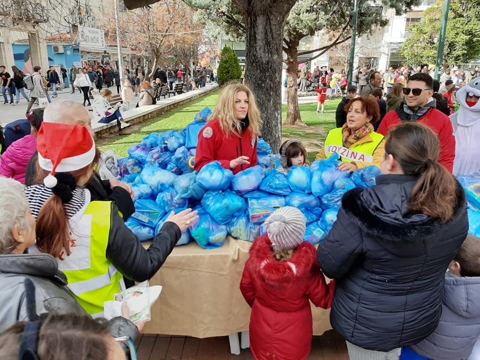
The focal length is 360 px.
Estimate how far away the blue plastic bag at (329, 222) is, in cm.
242.8
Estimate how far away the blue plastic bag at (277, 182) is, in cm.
252.1
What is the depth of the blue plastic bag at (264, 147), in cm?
384.6
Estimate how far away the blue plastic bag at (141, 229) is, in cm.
250.6
